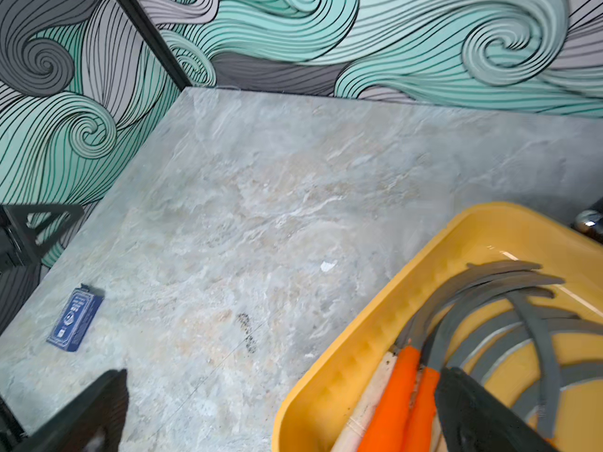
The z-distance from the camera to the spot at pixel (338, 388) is 384 mm.
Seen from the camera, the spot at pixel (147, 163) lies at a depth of 706 mm.
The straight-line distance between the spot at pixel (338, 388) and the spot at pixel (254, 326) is 139 mm.
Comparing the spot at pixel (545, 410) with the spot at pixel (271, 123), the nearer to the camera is the spot at pixel (545, 410).
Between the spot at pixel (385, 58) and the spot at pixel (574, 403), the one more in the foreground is the spot at pixel (574, 403).
